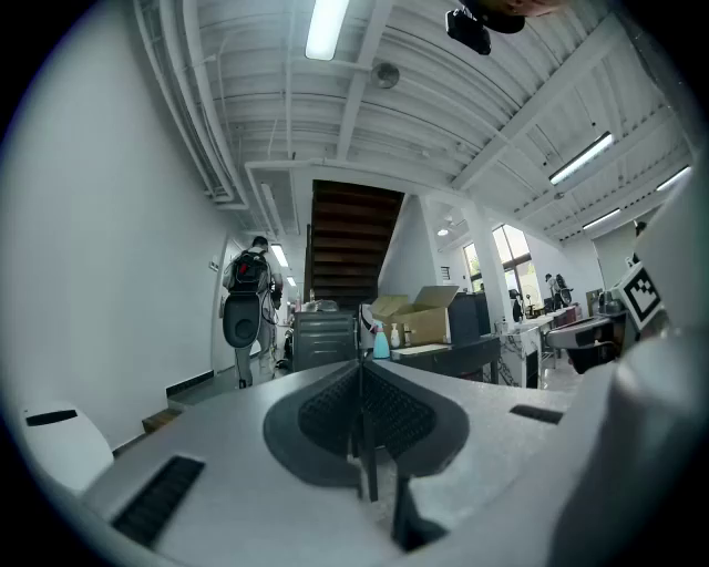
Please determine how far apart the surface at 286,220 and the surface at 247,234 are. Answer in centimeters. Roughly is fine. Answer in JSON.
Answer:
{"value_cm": 76}
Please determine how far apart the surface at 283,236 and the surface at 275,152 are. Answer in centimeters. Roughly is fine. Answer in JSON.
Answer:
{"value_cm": 175}
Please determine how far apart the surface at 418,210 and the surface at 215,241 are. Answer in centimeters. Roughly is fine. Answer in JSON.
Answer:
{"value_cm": 279}
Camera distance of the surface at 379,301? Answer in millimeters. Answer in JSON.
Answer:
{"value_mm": 1738}
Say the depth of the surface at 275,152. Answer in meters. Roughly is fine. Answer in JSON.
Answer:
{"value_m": 1.48}
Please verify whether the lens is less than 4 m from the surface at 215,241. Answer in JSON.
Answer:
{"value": true}
